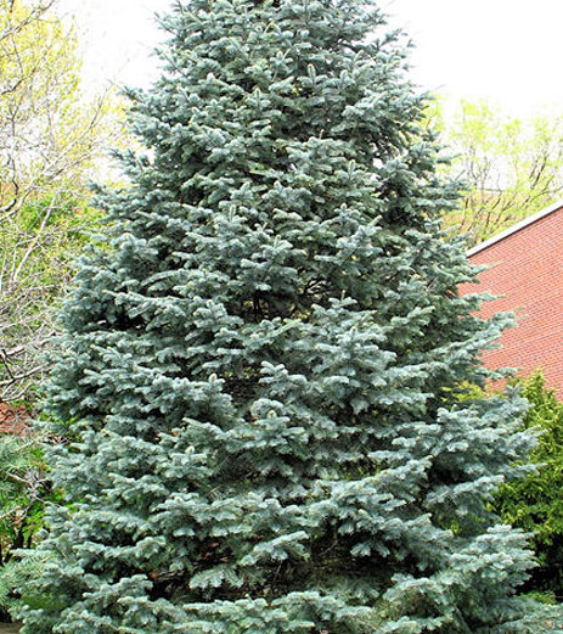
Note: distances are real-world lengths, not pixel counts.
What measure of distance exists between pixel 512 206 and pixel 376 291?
20550 millimetres

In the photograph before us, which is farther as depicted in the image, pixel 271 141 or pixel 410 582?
pixel 271 141

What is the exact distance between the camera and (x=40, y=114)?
10496 mm

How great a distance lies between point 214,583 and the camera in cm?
476

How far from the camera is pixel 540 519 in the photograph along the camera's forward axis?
8.41 metres

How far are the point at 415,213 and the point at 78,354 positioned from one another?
248 cm

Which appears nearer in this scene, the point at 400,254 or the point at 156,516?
the point at 156,516

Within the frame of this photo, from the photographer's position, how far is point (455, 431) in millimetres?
5217

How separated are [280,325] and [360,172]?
112cm

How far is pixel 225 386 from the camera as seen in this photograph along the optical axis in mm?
5587

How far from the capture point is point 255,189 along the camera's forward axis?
5.42 meters

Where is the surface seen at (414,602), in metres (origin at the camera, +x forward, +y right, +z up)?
(4.92, 0.76, -1.63)

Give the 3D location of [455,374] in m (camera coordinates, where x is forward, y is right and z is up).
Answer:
(5.57, 1.13, -0.37)

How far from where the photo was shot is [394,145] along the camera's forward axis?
6164 millimetres

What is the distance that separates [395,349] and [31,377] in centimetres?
539

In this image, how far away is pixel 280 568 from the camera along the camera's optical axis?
17.4 feet

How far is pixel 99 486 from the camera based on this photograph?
17.9 feet

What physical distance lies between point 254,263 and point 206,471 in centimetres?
126

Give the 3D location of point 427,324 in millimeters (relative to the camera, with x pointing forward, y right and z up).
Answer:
(5607, 953, -47)

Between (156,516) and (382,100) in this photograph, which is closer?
(156,516)

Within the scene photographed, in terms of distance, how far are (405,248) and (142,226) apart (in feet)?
5.83
